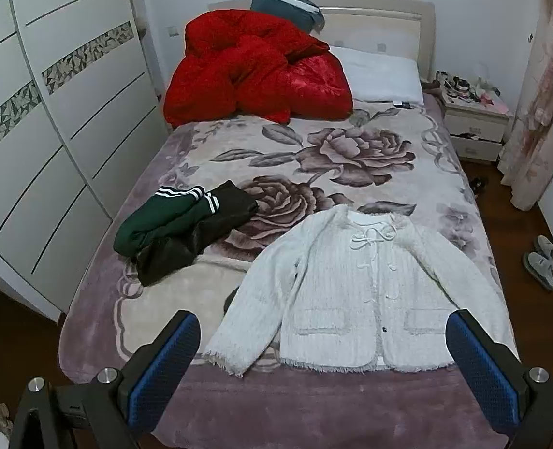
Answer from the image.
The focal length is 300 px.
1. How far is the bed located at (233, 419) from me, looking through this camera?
The camera is 0.654 m from the bed located at (233, 419).
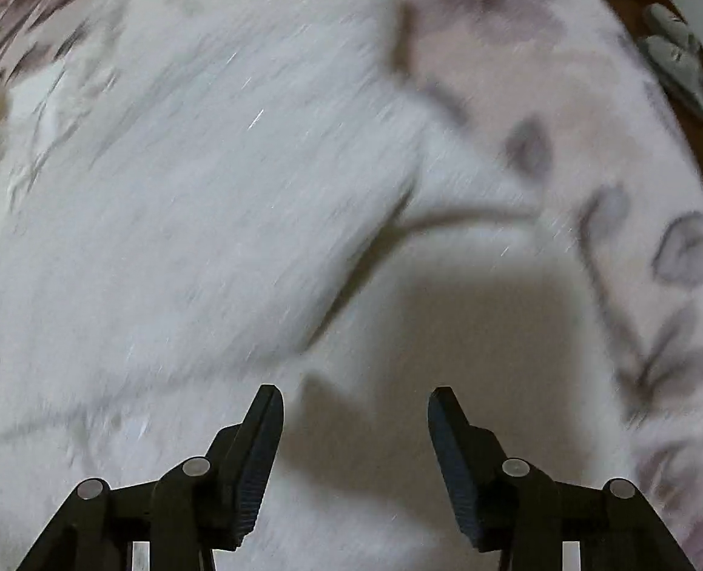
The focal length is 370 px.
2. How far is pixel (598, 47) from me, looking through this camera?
The camera is 0.185 m from pixel (598, 47).
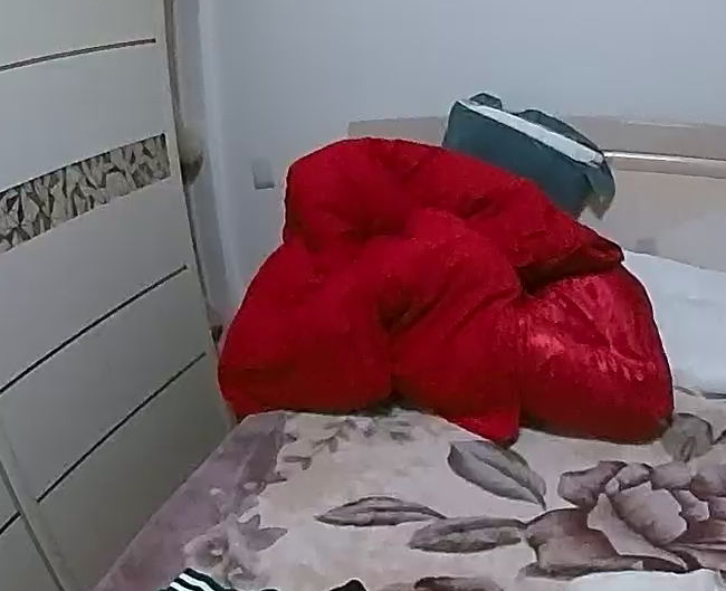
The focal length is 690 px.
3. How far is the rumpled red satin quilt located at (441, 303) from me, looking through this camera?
The camera is 1.538 m from the rumpled red satin quilt located at (441, 303).
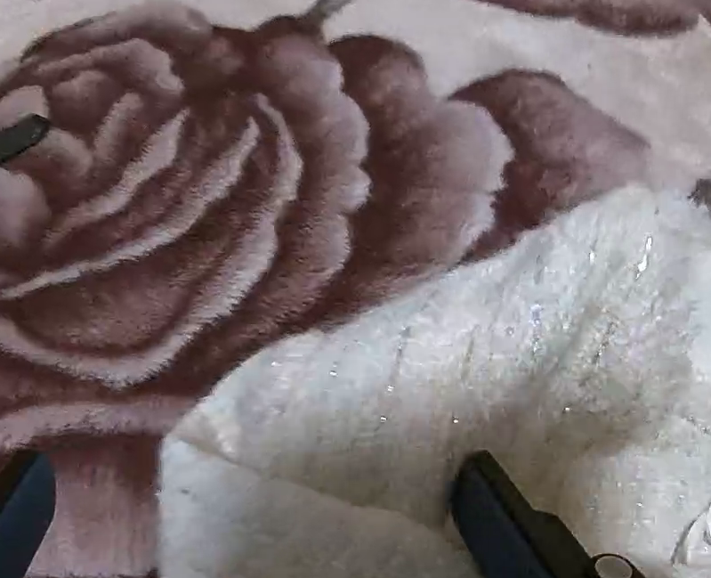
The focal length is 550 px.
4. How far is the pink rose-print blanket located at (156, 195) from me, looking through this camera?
The camera is 0.272 m from the pink rose-print blanket located at (156, 195).
